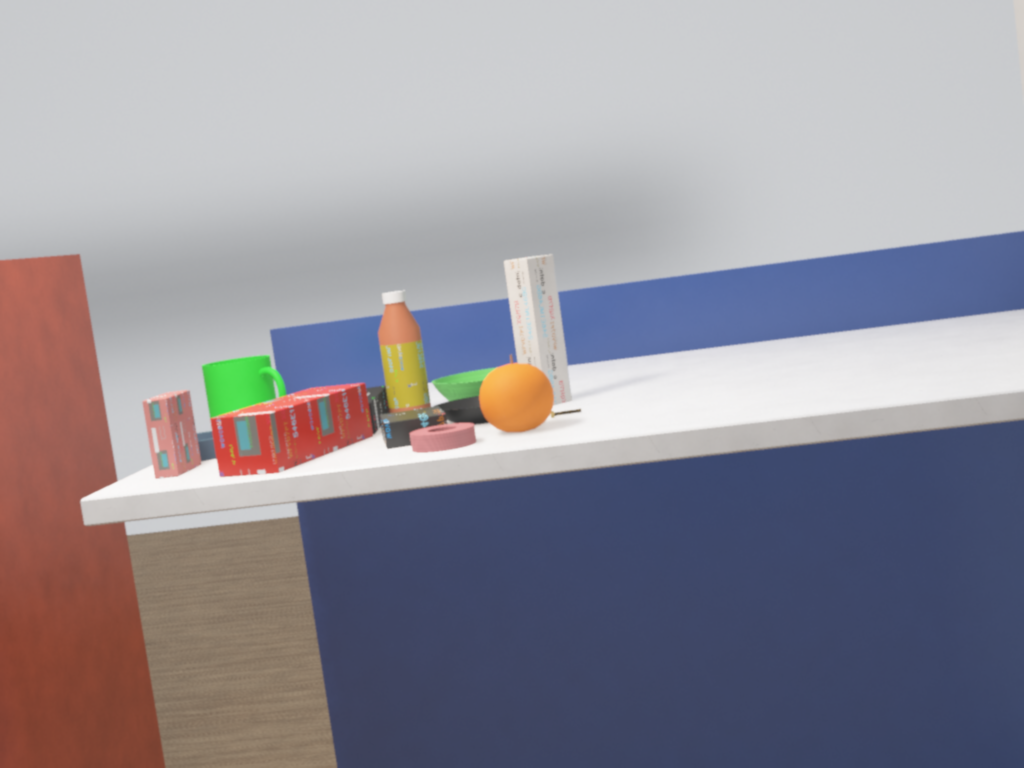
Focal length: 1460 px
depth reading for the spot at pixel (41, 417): 217 cm.
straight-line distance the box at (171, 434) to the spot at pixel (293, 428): 15 cm.
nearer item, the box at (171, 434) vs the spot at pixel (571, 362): The box at (171, 434).
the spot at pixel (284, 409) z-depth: 156 cm.
